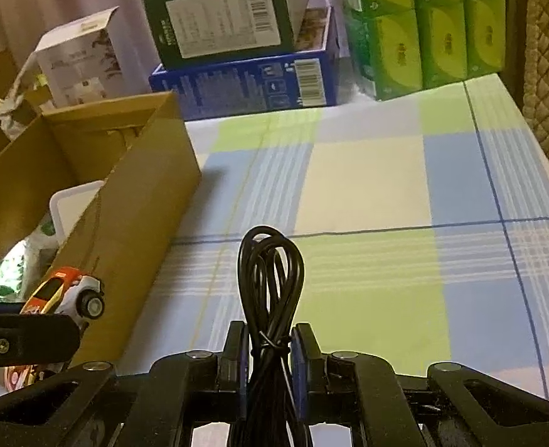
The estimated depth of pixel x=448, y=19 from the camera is 613 mm.
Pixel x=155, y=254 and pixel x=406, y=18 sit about 464 mm from each other.
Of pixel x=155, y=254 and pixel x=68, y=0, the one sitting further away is pixel x=68, y=0.
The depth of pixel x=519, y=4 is 643 mm.
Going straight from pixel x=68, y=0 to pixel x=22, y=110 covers 658 mm.
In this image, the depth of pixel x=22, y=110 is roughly 1243 mm.
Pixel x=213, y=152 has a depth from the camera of 651 mm.
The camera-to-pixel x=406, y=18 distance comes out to 602 mm.
